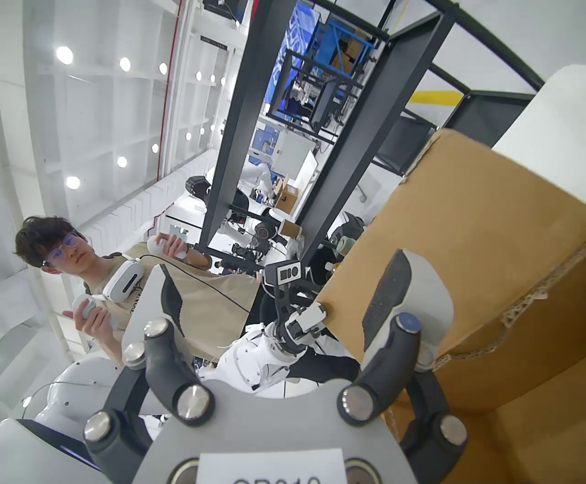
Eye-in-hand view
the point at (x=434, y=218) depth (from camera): 15.8 cm
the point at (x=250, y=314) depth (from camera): 80.0 cm
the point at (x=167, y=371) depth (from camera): 6.4 cm
